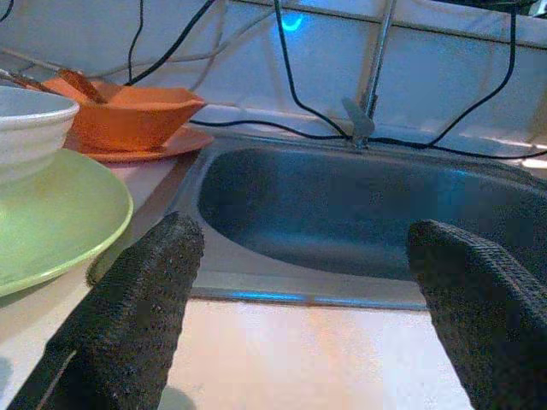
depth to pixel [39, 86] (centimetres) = 31.0
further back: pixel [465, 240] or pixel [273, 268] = pixel [273, 268]
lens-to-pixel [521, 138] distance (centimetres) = 64.2
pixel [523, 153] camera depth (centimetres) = 63.9
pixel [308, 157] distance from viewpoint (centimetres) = 52.8
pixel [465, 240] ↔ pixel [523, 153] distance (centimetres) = 70.7
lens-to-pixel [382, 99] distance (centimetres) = 59.9
